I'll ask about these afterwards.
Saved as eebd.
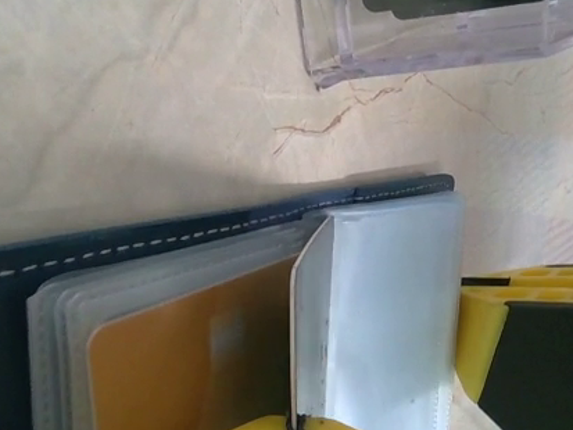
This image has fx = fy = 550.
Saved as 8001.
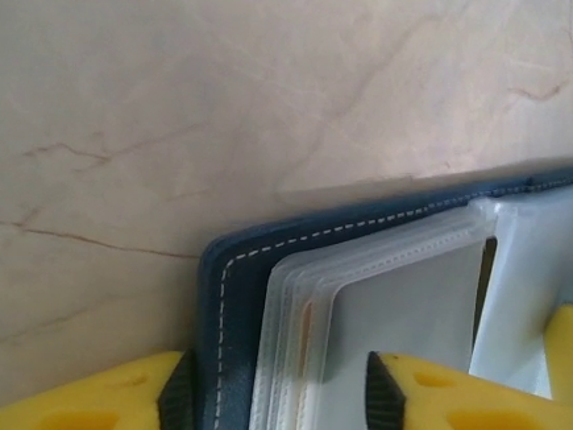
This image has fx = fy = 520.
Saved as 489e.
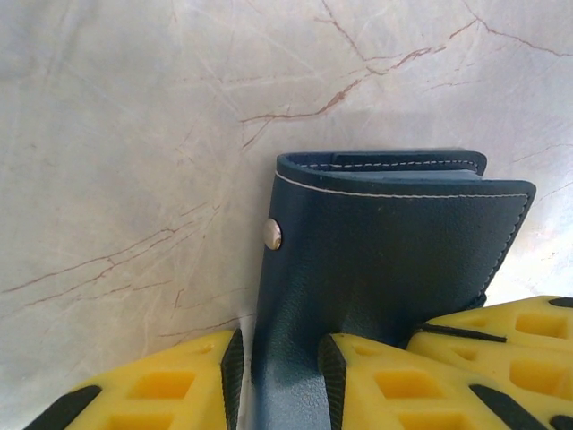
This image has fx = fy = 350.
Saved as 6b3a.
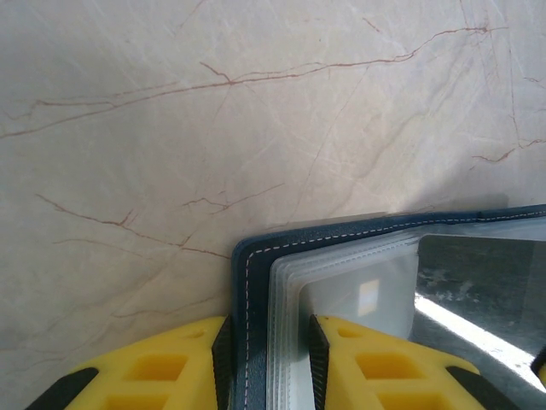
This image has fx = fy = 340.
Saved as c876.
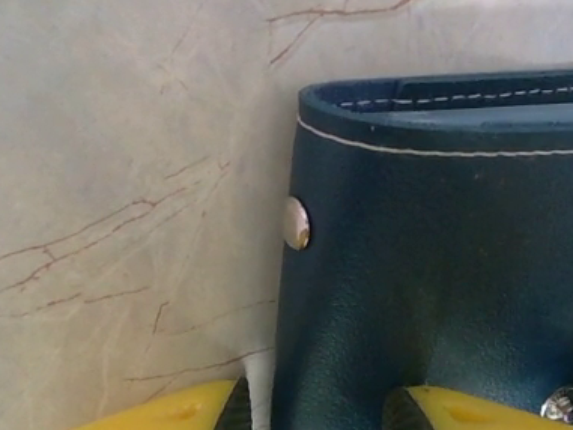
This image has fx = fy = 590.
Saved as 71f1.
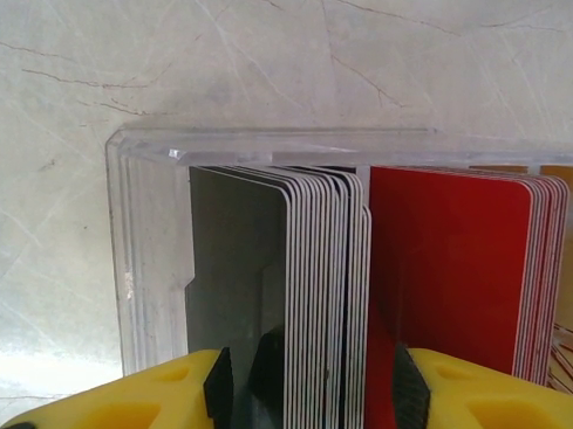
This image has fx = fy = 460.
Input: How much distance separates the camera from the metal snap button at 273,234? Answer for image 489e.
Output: ~78 mm
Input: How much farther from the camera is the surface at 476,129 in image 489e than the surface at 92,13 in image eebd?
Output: 24 mm
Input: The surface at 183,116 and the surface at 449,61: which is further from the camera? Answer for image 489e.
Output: the surface at 449,61
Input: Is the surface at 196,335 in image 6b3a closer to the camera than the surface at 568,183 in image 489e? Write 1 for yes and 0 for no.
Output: 1
